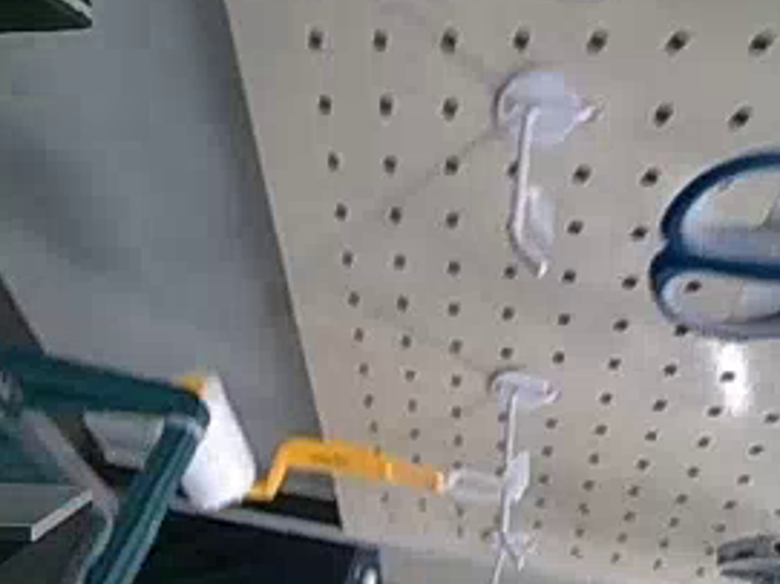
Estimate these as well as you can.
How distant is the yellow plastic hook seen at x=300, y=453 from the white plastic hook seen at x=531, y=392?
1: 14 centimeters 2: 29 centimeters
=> 1: 14 centimeters
